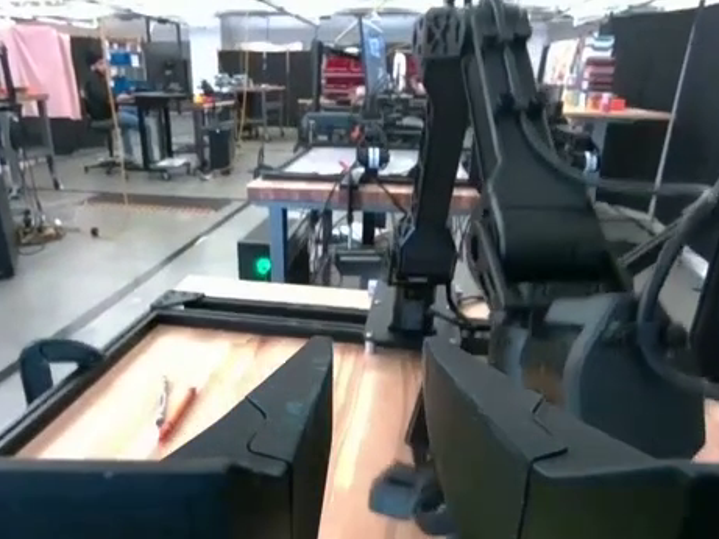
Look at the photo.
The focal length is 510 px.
- At what distance from the camera does the spot at pixel <351, 268> appear? Round it.
- approx. 2.4 meters
- Of the spot at pixel <710, 443> and the spot at pixel <95, 55>, which has the smaller depth?
- the spot at pixel <710, 443>
- For this image, determine the depth of the spot at pixel <415, 52>. Round it.
- approx. 0.5 meters
- Is the camera closer to the spot at pixel <492, 522> than to the spot at pixel <211, 225>? (Y/N)
- Y
- What depth would a depth sensor at the camera report for the spot at pixel <662, 77>? Round it.
- approx. 3.7 meters
- The spot at pixel <710, 443> from the spot at pixel <351, 268>, distance? Round it.
- approx. 2.0 meters
